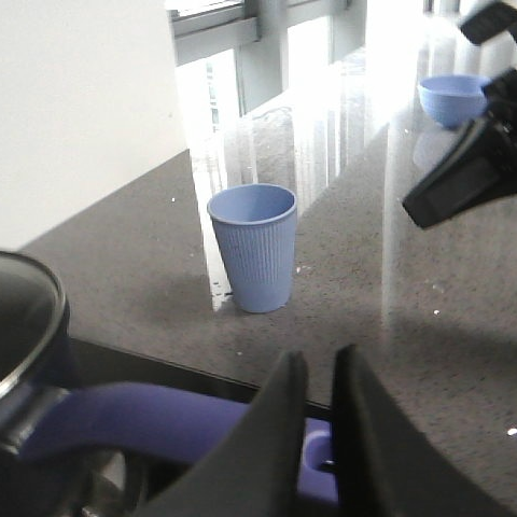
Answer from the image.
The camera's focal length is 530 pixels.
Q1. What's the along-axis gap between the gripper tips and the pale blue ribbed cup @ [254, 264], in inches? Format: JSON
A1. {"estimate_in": 13.7}

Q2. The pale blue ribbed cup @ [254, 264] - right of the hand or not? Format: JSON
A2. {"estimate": false}

